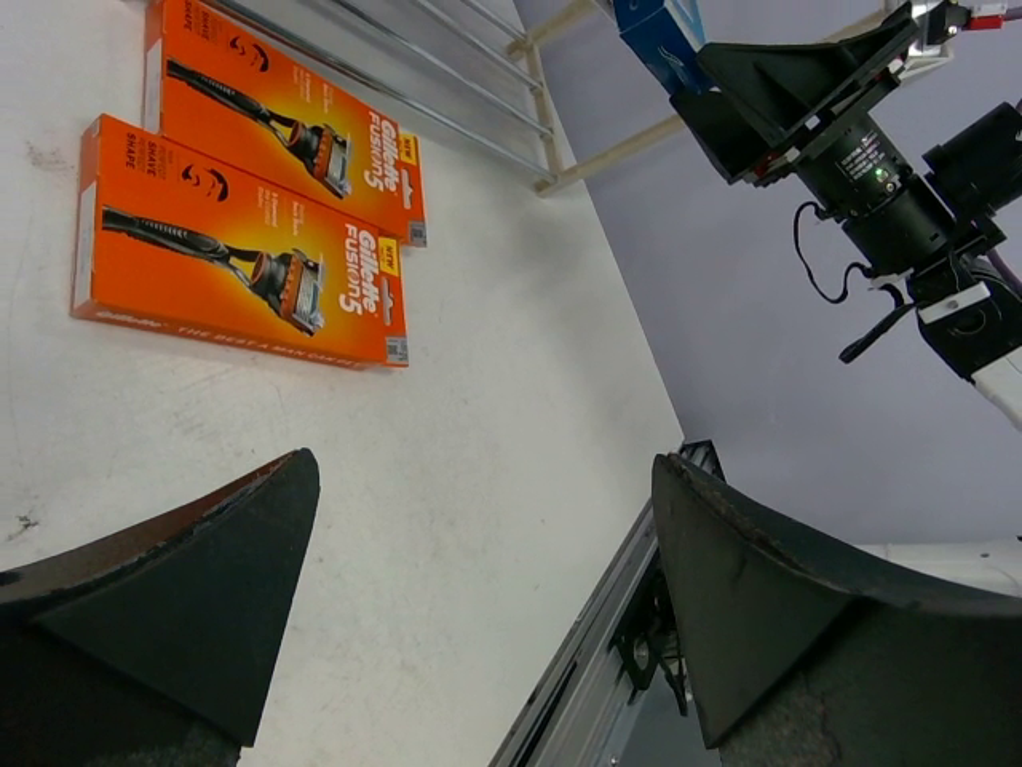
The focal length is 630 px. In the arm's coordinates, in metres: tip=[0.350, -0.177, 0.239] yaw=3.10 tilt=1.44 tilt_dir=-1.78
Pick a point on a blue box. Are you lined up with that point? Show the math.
Blue box: pixel (661, 31)
Spot straight below the gripper: (102, 567)
Error right in the picture ≈ 0.164 m
Error up in the picture ≈ 0.362 m
Picture right, in the arm's axes = (cos(yaw), sin(yaw)) = (cos(3.10), sin(3.10)) = (-0.999, 0.042)
Picture up, in the arm's axes = (-sin(yaw), cos(yaw)) = (-0.042, -0.999)
Move = error right × picture right + error up × picture up = 0.164 × (-0.999, 0.042) + 0.362 × (-0.042, -0.999) = (-0.179, -0.355) m
Goal = tip + move = (0.350, -0.177) + (-0.179, -0.355) = (0.171, -0.532) m
Distance to move = √((-0.179)² + (-0.355)²) = 0.398 m
Lined up (within 0.02 m)? 0.398 ≥ 0.02, so no
